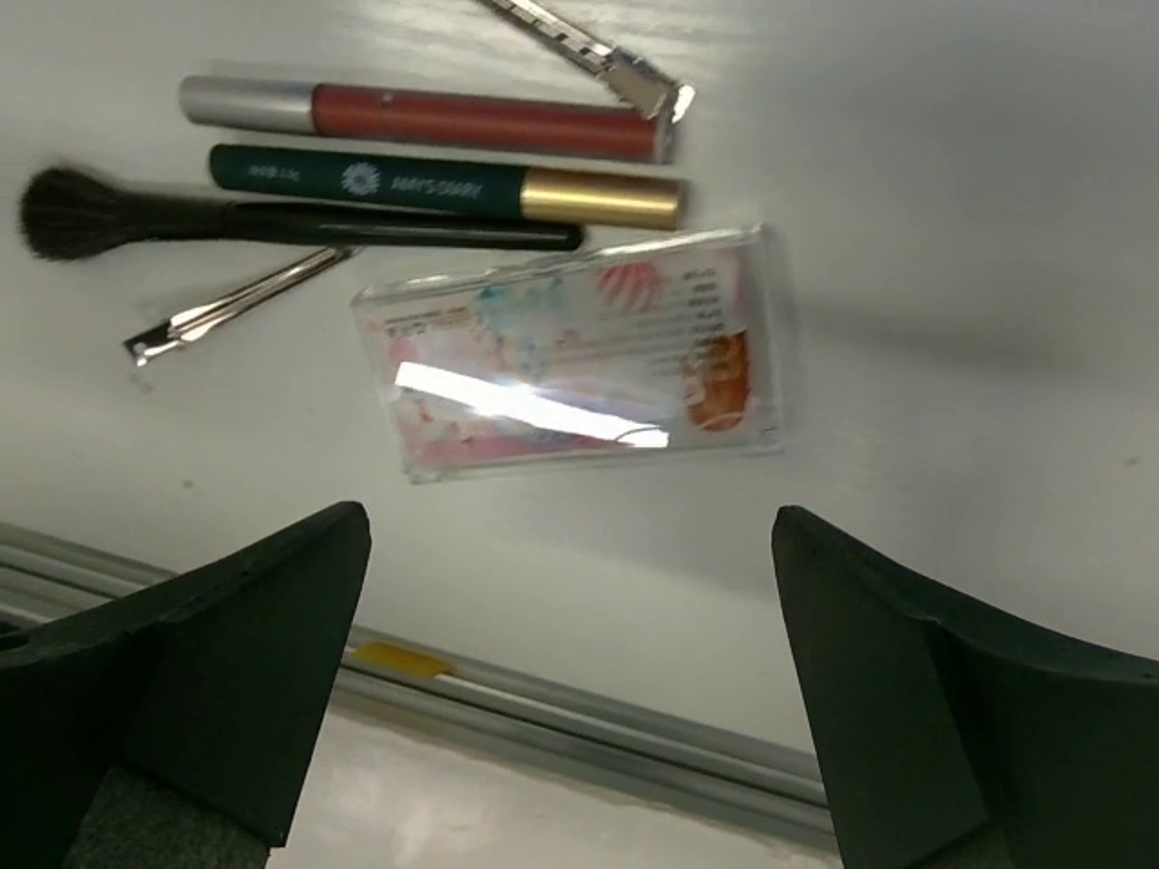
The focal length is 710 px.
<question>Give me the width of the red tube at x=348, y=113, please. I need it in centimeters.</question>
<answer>about 1.2 centimeters</answer>
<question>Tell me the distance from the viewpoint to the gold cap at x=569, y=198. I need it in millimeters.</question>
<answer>about 180 millimeters</answer>
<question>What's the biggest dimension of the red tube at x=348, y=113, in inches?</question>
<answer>about 3.7 inches</answer>
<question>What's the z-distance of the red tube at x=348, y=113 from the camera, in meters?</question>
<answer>about 0.183 meters</answer>
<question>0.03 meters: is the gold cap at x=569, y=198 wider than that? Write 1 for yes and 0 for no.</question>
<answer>0</answer>
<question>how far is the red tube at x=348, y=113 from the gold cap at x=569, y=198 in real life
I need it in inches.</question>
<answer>about 2.4 inches</answer>
